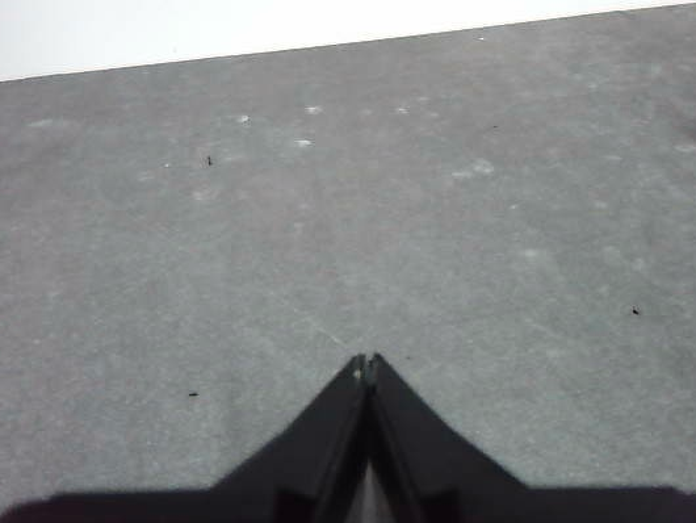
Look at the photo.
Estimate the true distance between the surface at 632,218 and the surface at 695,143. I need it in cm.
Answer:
The estimated distance from the surface at 695,143 to the surface at 632,218 is 13 cm.
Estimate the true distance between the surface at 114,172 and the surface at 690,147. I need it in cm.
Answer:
The estimated distance from the surface at 690,147 to the surface at 114,172 is 44 cm.
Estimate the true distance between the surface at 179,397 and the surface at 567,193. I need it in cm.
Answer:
The estimated distance from the surface at 567,193 to the surface at 179,397 is 28 cm.
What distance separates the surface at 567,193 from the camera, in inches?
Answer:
The range from the camera to the surface at 567,193 is 16 in.
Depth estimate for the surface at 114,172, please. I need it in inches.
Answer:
From the lens, the surface at 114,172 is about 18 in away.
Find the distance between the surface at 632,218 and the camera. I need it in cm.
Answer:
The depth of the surface at 632,218 is 37 cm.
